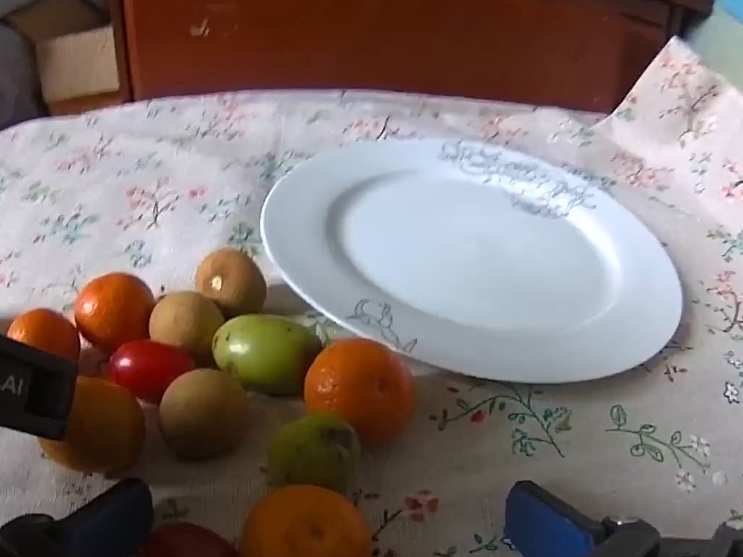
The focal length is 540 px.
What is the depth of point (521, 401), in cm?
18.0
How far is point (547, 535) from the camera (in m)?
0.107
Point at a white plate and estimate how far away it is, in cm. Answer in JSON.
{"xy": [483, 261], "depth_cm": 23.7}
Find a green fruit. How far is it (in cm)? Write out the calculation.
Location: (317, 448)
Endpoints: (268, 447), (358, 455)
Size in the image = sqrt((358 - 268)**2 + (455 - 447)**2) = 90 px
True size ~ 2.4 cm
Distance from the camera = focal length * true size / size in the image = 540 * 2.4 / 90 = 14.4 cm
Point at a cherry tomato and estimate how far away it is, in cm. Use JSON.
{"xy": [180, 550], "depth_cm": 12.3}
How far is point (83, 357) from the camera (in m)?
0.193
